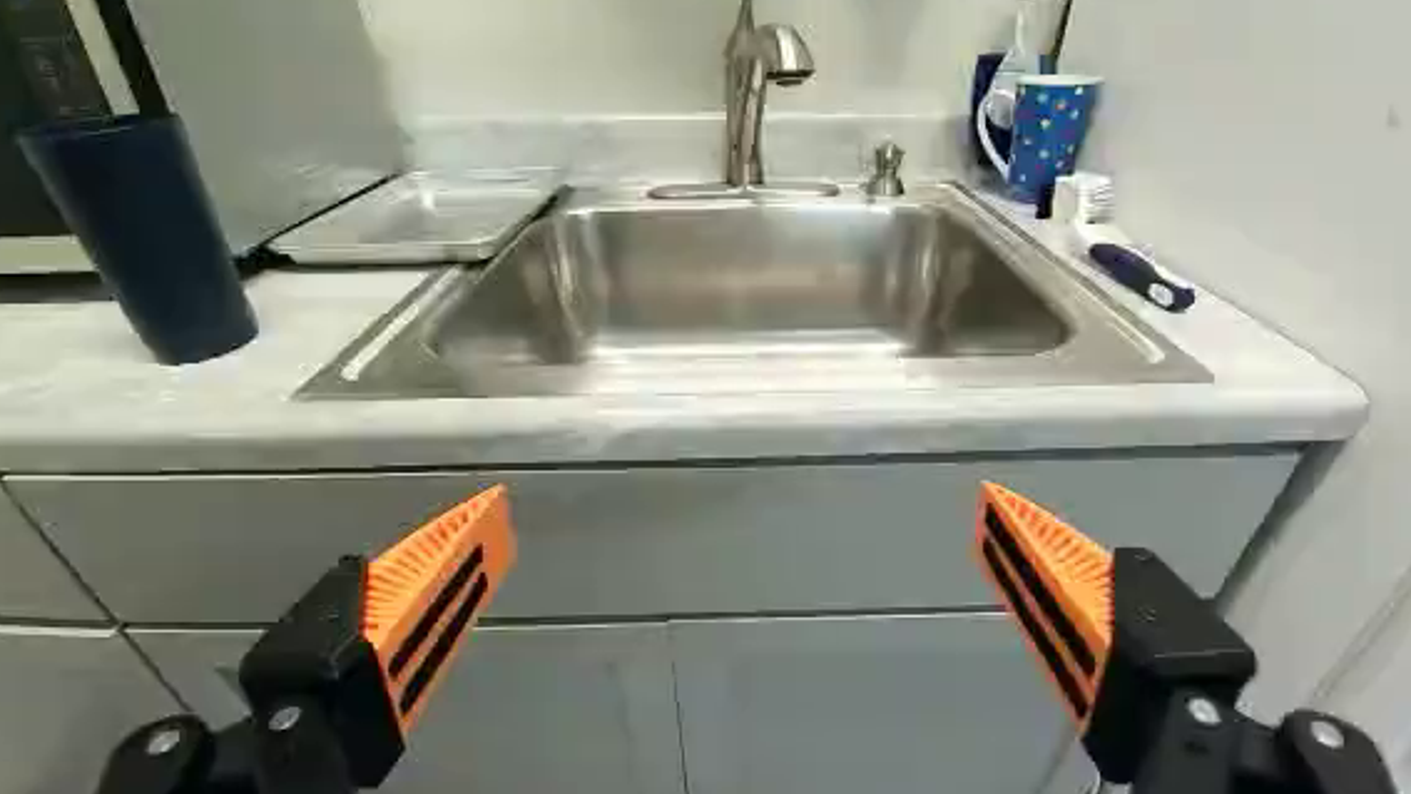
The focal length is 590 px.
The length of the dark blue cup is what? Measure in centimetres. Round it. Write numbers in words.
seventeen centimetres
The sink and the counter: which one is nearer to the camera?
the counter
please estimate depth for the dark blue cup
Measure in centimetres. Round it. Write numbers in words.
forty centimetres
